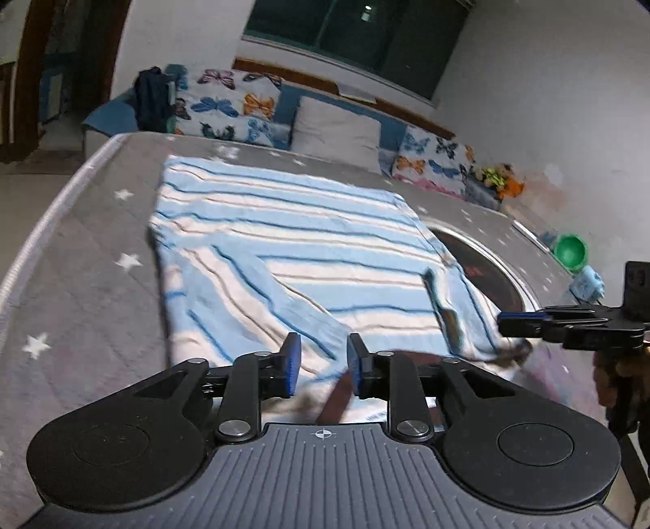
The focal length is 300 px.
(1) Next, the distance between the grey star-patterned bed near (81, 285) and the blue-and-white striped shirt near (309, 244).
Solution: around 22.5 cm
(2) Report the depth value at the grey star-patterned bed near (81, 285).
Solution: around 18.3 cm
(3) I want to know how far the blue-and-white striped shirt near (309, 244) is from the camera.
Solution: around 32.0 cm
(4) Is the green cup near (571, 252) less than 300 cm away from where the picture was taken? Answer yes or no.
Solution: yes
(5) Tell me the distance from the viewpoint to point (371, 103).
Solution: around 203.5 cm
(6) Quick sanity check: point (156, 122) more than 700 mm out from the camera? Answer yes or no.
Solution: yes
